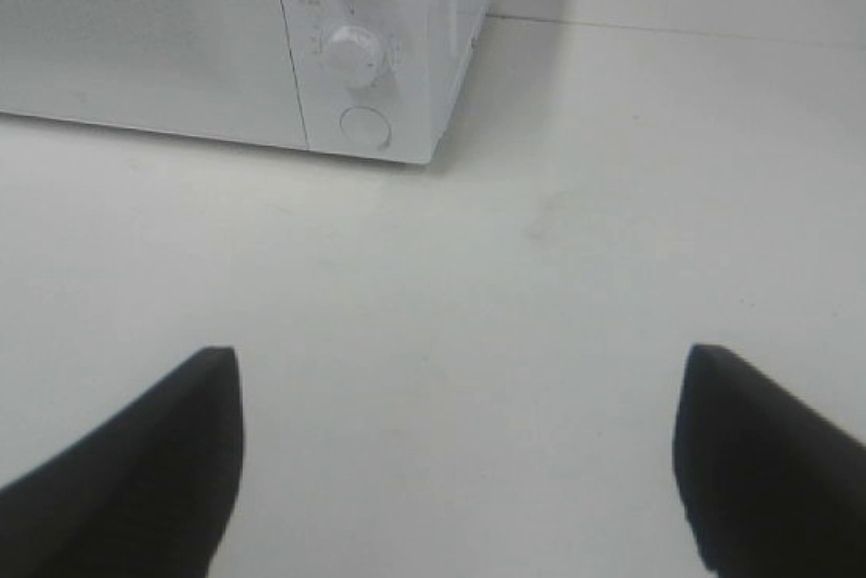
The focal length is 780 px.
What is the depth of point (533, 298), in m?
0.489
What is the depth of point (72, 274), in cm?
50.9
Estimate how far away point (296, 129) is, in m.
0.566
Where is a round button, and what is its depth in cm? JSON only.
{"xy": [364, 126], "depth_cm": 55.1}
